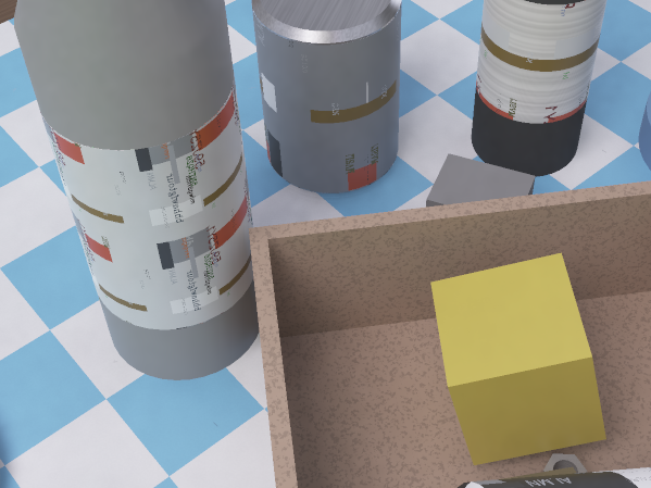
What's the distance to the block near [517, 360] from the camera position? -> 0.413 m
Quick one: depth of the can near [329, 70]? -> 0.501 m
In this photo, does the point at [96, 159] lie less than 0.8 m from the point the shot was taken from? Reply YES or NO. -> YES
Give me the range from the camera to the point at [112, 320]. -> 0.479 m
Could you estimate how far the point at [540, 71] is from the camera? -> 0.518 m
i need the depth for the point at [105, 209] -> 0.409 m
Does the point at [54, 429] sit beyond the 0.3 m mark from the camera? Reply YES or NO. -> YES
